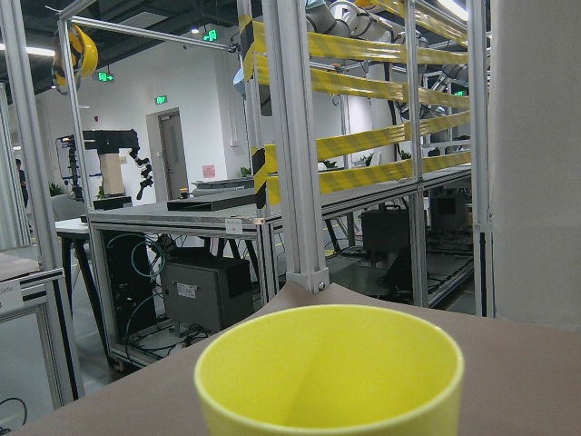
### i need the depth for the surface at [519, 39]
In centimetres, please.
79.8cm

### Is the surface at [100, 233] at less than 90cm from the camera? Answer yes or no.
no

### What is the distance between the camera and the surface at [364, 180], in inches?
71.7in

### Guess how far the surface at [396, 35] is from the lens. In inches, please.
84.3in

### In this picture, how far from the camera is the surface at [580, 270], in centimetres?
80.1cm

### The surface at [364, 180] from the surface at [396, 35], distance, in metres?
0.856m

